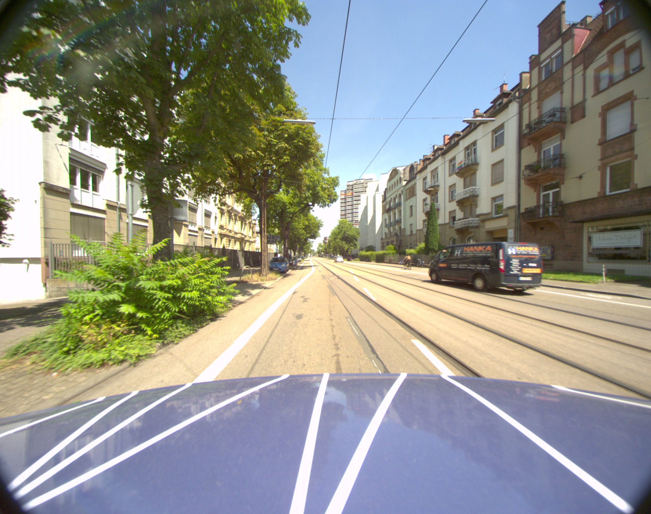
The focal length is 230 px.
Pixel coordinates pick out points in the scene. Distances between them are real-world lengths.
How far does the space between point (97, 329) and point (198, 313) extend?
1656 mm

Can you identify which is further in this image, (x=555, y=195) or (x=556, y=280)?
(x=555, y=195)

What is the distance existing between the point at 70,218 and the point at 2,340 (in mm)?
11948

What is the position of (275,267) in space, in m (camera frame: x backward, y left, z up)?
(-20.09, 4.47, -0.67)

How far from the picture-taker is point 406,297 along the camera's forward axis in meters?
7.55

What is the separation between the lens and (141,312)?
4.03 metres

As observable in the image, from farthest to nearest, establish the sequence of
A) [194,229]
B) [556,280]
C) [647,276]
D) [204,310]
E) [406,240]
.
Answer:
[406,240], [194,229], [647,276], [556,280], [204,310]

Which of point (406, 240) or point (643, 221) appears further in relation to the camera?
point (406, 240)

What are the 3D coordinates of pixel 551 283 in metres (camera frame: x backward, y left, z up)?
(-7.06, -6.93, -0.75)

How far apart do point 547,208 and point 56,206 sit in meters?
34.9

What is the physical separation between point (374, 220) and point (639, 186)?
202 feet

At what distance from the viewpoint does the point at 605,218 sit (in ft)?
48.1

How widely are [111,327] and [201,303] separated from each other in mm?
1575

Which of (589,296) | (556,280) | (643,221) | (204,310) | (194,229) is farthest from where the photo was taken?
(194,229)

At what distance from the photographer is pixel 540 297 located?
24.8 ft

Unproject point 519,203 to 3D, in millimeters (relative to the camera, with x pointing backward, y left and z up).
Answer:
(-20712, -17418, 5063)

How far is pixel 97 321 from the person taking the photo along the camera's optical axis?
3.67 m

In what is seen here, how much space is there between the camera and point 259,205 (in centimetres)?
1504

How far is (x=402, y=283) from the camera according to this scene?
1066cm

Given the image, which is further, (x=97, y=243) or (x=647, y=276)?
(x=97, y=243)

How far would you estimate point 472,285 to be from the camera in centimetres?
1019

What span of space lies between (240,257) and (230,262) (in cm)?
313

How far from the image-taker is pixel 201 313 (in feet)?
17.2
